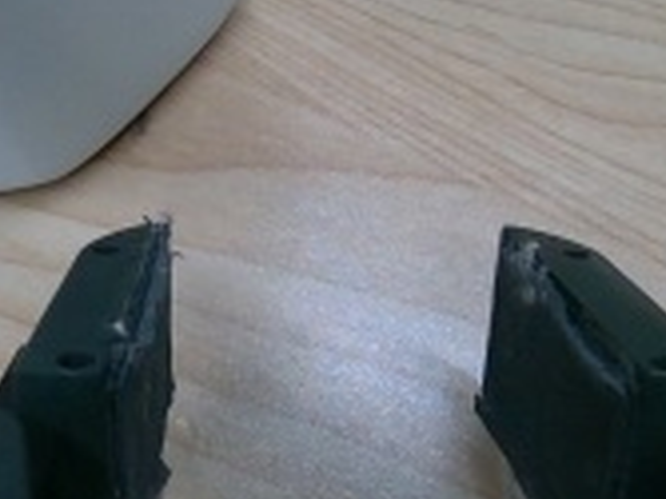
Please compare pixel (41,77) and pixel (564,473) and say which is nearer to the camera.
pixel (564,473)
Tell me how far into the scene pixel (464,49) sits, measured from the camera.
about 5.9 inches
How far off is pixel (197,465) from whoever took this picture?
about 4.3 inches
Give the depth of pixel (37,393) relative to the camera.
about 2.8 inches
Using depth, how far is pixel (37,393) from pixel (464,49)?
about 4.0 inches
